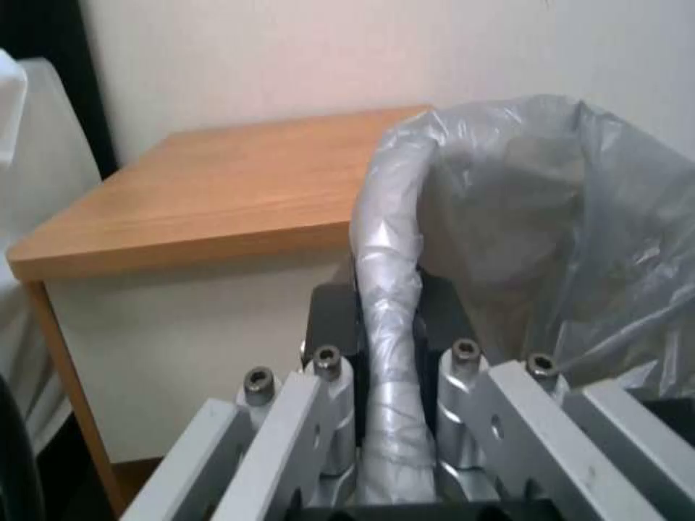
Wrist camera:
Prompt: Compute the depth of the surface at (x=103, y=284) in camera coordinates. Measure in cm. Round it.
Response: Estimated at 26 cm.

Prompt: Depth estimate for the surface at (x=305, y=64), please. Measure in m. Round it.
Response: About 0.55 m from the camera.

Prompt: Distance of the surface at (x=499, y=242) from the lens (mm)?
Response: About 156 mm from the camera.

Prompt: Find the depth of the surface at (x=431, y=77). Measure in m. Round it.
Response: I'd estimate 0.58 m.

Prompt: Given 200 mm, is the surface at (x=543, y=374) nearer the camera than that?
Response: yes

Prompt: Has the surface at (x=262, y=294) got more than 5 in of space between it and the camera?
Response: yes

